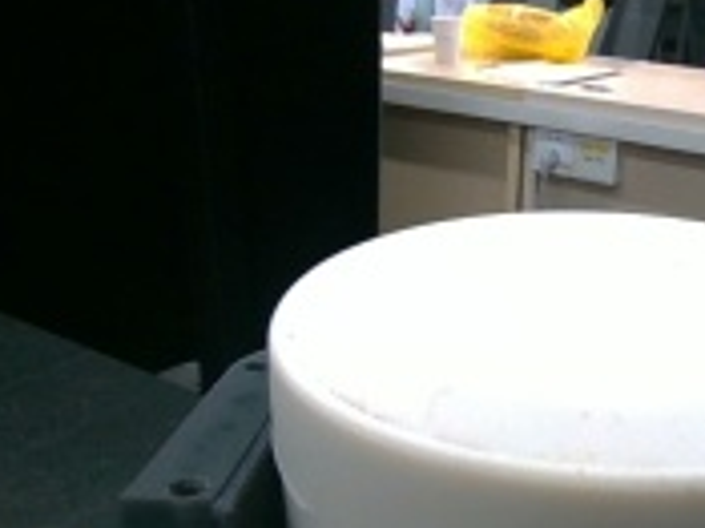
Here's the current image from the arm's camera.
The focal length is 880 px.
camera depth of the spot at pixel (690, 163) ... 5 feet
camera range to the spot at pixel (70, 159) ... 5 feet
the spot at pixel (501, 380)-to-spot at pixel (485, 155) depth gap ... 5 feet
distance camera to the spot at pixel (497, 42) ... 6 feet
